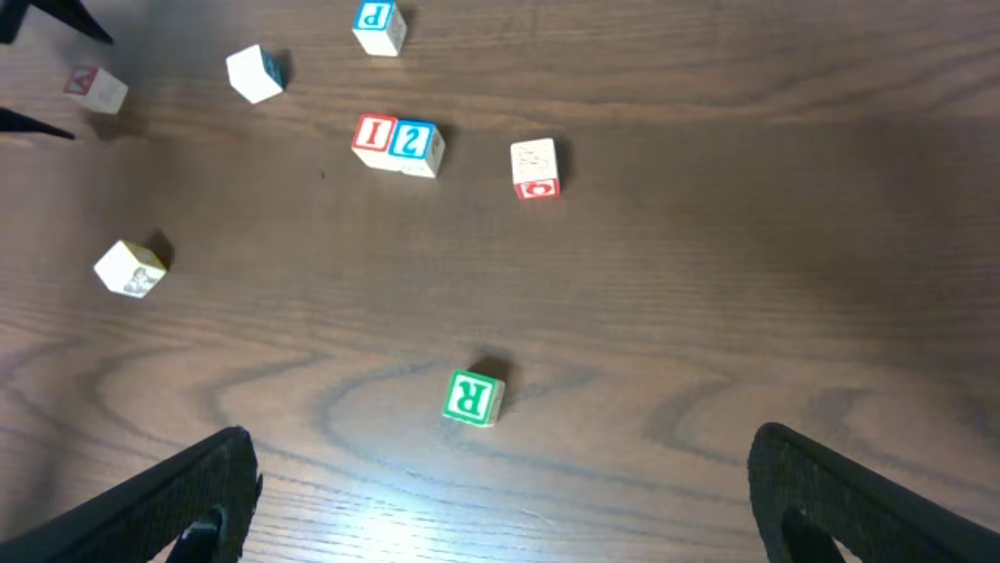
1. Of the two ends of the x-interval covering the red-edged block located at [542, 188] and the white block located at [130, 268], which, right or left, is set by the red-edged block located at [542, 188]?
right
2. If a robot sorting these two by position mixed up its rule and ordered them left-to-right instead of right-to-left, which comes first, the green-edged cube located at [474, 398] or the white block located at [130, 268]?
the white block
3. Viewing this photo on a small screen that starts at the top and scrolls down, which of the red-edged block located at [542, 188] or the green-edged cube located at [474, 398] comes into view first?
the red-edged block
